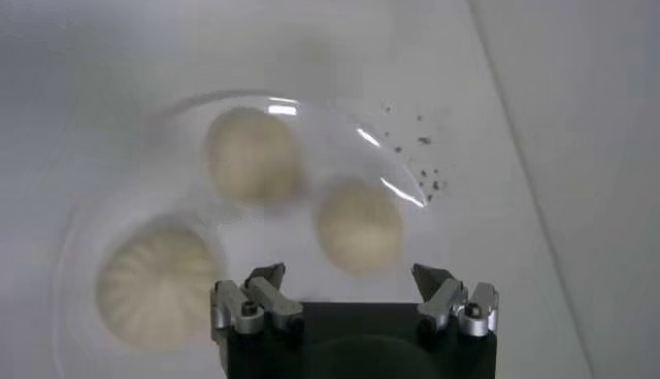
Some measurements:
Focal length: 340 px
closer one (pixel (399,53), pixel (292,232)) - Pixel (292,232).
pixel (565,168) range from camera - 397 mm.
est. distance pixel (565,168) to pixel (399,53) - 239 mm.
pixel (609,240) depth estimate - 356 mm.
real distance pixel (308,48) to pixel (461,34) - 202 mm.
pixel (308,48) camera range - 347 mm.
